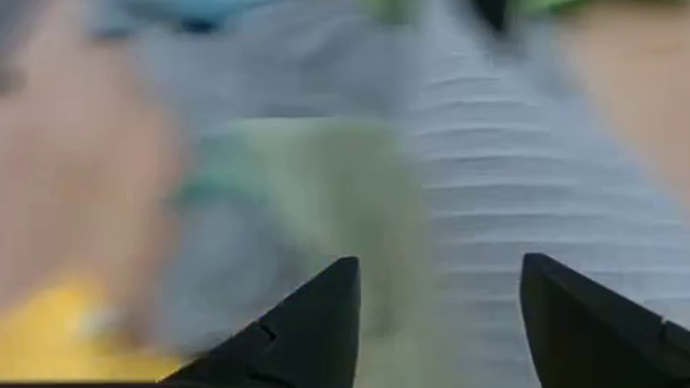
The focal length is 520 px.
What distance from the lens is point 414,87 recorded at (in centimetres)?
30.3

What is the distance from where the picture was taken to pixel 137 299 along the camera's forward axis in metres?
0.264

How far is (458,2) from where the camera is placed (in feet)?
0.541

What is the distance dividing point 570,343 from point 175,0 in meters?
0.368

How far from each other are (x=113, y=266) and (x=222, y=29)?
0.182 metres

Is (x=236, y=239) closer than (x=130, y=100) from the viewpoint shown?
Yes

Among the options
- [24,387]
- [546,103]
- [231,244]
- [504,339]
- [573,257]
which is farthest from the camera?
[546,103]

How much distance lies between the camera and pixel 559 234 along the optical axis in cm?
23.9

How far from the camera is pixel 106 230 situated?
29.5 centimetres

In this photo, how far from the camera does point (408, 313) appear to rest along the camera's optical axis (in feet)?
0.660

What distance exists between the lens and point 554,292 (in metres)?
0.085

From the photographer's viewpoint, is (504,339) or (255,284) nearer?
(504,339)

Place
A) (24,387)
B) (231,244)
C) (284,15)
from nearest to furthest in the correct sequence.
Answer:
(24,387) < (231,244) < (284,15)

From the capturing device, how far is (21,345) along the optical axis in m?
0.244

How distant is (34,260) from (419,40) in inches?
9.85

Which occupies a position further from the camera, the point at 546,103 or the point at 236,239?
the point at 546,103

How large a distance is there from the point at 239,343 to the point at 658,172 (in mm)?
253

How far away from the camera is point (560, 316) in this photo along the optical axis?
0.272ft

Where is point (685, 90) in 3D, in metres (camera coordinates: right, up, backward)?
(0.196, 0.059, -0.281)

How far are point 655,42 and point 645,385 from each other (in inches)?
12.53

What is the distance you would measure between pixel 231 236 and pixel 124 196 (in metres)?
0.085

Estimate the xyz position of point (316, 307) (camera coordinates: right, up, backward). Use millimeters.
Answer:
(-4, -17, -81)

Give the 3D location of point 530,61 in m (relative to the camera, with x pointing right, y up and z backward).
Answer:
(0.117, 0.084, -0.318)
